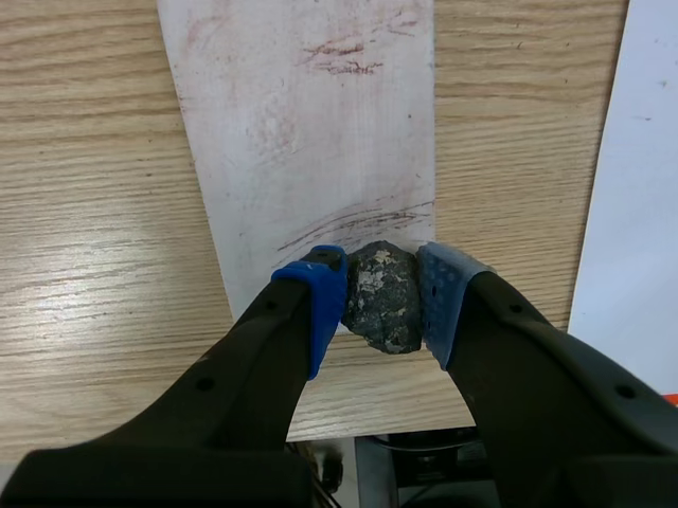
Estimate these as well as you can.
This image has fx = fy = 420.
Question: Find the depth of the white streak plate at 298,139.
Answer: 9.9 centimeters from the camera.

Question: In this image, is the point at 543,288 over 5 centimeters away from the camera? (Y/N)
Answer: Y

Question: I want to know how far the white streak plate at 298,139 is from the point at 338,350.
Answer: approx 7.5 centimeters

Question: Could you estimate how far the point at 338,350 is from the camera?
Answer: 14.3 centimeters.

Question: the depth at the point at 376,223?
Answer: 11.1 centimeters or so.

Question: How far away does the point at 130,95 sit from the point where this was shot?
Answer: I'd estimate 10.5 centimeters.

